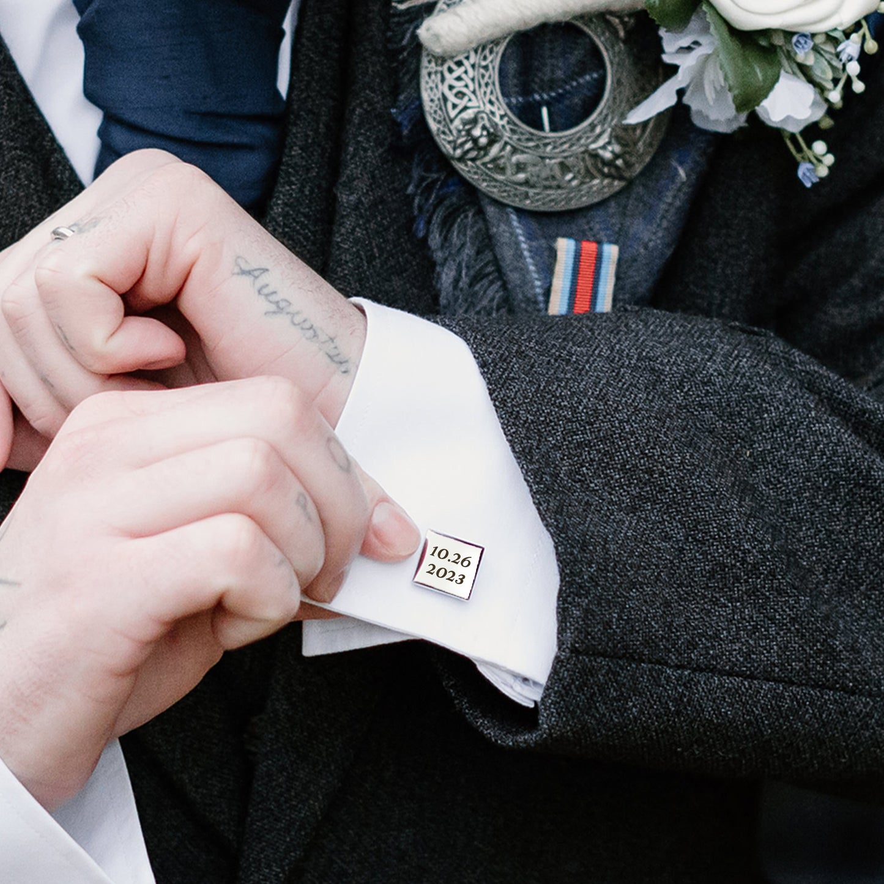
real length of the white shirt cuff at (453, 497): 4.4 inches.
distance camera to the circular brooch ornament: 16.1 inches.
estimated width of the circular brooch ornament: 3.0 inches.
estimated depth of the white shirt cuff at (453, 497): 14.2 inches.
